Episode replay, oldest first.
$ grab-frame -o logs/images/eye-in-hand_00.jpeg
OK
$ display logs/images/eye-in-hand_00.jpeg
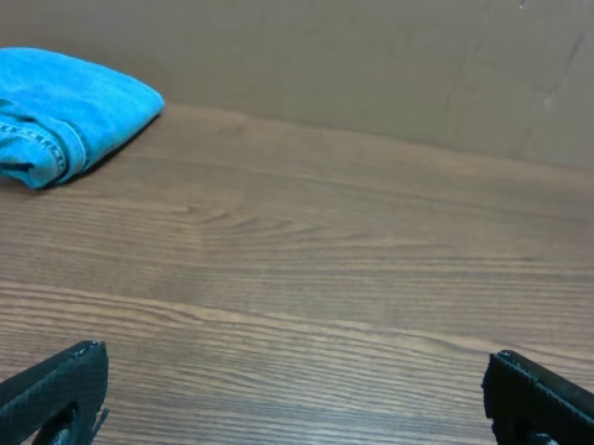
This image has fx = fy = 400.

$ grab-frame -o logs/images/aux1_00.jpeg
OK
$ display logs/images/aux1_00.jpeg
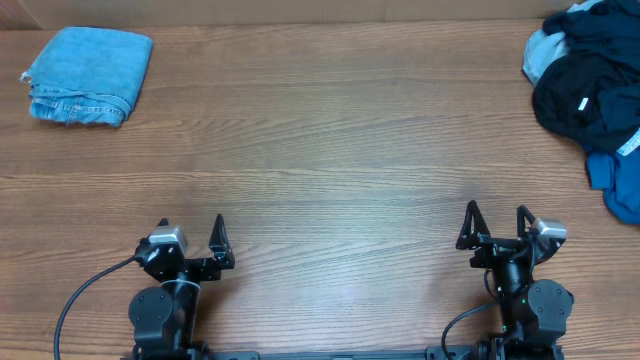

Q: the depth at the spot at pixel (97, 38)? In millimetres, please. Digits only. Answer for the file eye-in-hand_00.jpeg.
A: 546
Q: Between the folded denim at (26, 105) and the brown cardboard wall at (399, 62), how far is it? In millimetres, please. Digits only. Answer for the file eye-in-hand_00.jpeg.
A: 455
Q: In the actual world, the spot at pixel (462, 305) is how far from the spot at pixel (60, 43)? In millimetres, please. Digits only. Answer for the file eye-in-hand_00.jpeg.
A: 604
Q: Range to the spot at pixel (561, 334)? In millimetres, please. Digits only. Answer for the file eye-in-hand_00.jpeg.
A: 341
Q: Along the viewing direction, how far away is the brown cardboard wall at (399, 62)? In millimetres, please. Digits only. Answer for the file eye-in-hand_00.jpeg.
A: 560
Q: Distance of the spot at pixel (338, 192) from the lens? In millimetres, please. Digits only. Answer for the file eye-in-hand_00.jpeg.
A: 467
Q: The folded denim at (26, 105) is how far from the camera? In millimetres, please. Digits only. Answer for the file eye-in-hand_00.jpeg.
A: 394
